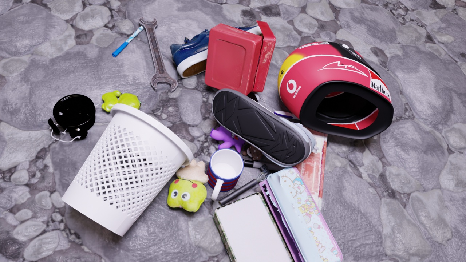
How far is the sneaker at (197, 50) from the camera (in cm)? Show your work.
Edge pixels: (173, 62), (260, 27)
Real span across the view ≈ 26.0 cm
Span in the image = √((260 − 173)² + (62 − 27)²) = 94 px
Focal length ≈ 330 px
Depth = focal length × real span ÷ span in the image = 330 × 26.0 ÷ 94 = 91.3 cm
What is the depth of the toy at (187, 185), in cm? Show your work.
Edge pixels: (193, 159), (193, 212)
Real span across the view ≈ 11.6 cm
Span in the image = 212 − 159 = 53 px
Depth = focal length × real span ÷ span in the image = 330 × 11.6 ÷ 53 = 72.2 cm
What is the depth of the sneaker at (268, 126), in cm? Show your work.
Edge pixels: (213, 96), (315, 150)
Real span across the view ≈ 27.1 cm
Span in the image = √((315 − 213)² + (150 − 96)²) = 115 px
Depth = focal length × real span ÷ span in the image = 330 × 27.1 ÷ 115 = 77.8 cm
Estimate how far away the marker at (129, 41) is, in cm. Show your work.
Edge pixels: (112, 56), (143, 26)
Real span across the view ≈ 12.0 cm
Span in the image = √((143 − 112)² + (56 − 26)²) = 43 px
Depth = focal length × real span ÷ span in the image = 330 × 12.0 ÷ 43 = 92.1 cm
